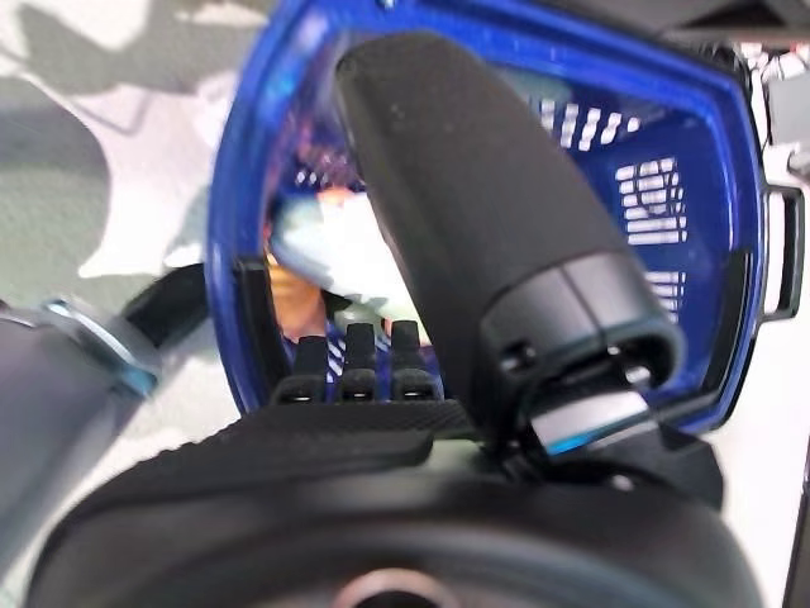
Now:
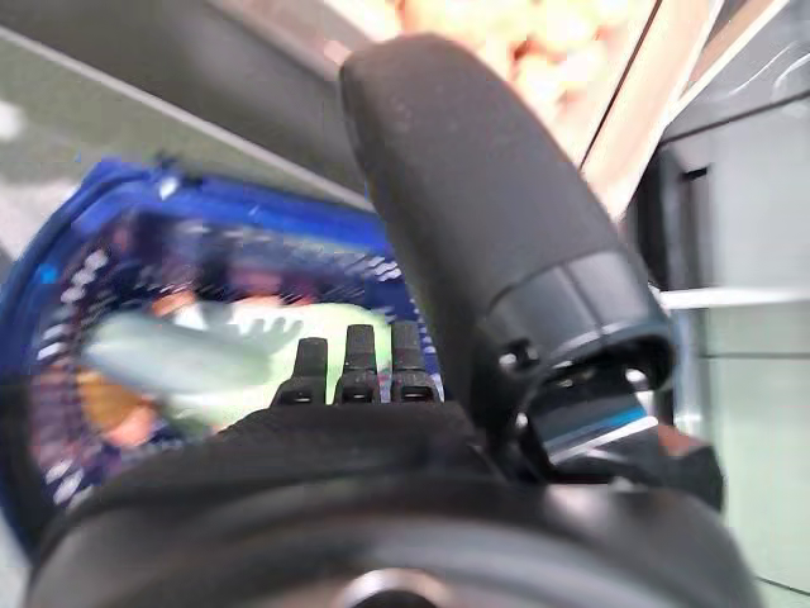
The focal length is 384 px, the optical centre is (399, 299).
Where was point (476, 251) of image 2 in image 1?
moved
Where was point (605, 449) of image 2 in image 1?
moved
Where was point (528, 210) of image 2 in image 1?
moved
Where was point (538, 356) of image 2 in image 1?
on the gripper
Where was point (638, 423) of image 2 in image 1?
on the gripper
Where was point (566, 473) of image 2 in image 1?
on the gripper
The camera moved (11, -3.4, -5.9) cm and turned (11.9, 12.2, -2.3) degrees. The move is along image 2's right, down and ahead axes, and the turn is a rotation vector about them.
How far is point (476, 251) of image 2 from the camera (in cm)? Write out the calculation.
In image 1: it moved, so can't triangulate
Estimated depth ~ 5.5 cm
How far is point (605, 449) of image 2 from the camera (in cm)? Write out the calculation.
In image 1: it moved, so can't triangulate
Estimated depth ~ 5.4 cm
